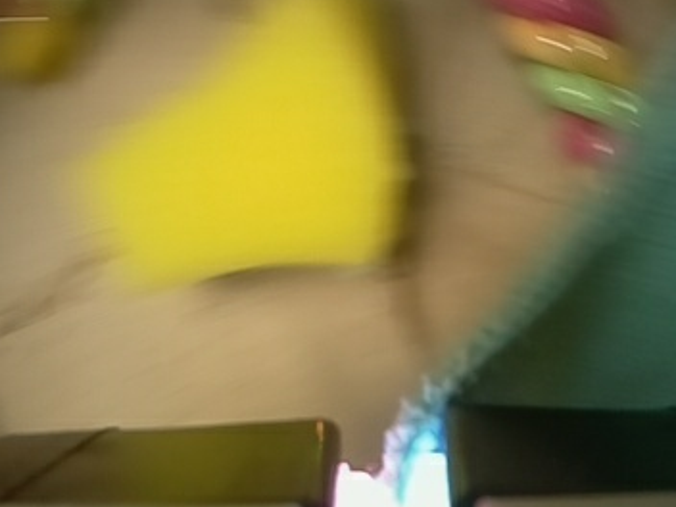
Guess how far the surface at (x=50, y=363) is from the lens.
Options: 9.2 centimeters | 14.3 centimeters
14.3 centimeters
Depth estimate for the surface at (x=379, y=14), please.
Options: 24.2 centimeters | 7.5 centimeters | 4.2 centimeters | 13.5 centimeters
13.5 centimeters
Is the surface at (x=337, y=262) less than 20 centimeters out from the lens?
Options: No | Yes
Yes
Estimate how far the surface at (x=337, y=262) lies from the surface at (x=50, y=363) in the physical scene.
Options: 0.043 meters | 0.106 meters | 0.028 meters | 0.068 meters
0.068 meters
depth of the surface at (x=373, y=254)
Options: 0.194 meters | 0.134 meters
0.134 meters
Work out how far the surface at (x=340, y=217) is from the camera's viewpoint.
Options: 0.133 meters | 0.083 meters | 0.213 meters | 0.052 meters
0.133 meters
